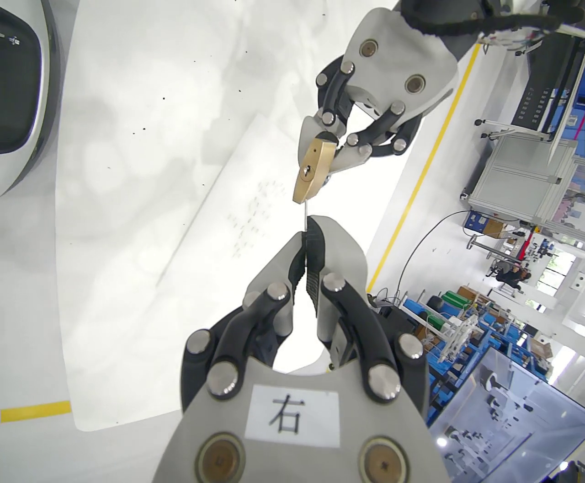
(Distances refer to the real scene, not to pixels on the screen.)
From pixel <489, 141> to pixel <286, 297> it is 148.3 in.
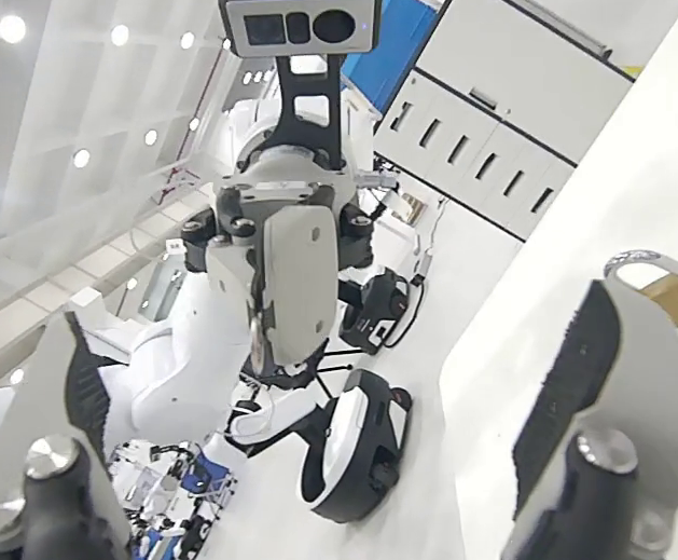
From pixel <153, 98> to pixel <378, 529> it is 206.4 in.
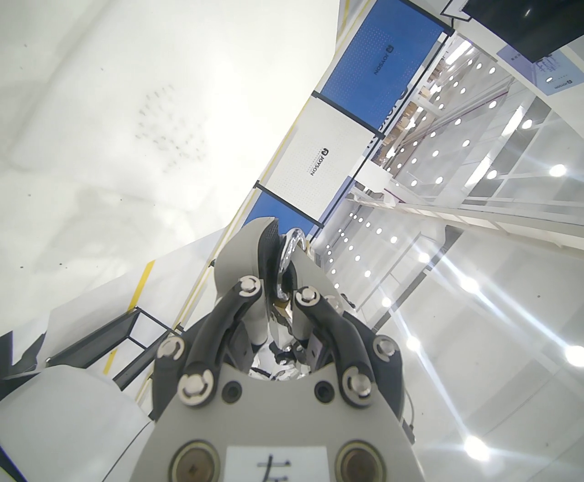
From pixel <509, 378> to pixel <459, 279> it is 118.7 in.
